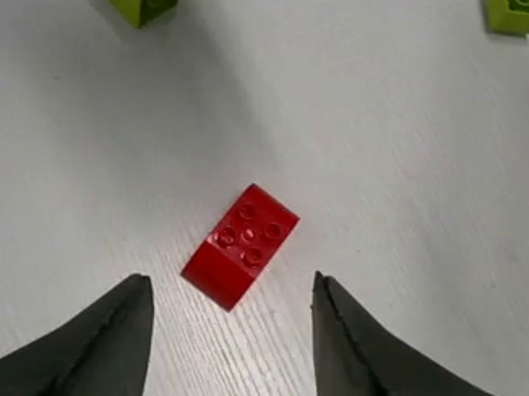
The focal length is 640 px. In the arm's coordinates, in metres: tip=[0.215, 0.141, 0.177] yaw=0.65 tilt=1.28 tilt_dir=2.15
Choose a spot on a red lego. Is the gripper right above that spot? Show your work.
Red lego: at (242, 249)
Going straight down, the gripper lands at: (157, 382)
Error right in the image ≈ 0.034 m
Error up in the image ≈ 0.063 m
Image right, in the arm's axes = (cos(yaw), sin(yaw)) = (cos(0.65), sin(0.65)) = (0.796, 0.605)
Image up, in the arm's axes = (-sin(yaw), cos(yaw)) = (-0.605, 0.796)
Move = error right * image right + error up * image up = 0.034 * (0.796, 0.605) + 0.063 * (-0.605, 0.796) = (-0.011, 0.071) m
Target = tip + move = (0.215, 0.141) + (-0.011, 0.071) = (0.204, 0.212) m
Length of the move = sqrt((-0.011)^2 + 0.071^2) = 0.072 m
Lined up (within 0.02 m)? 0.072 >= 0.02, so no
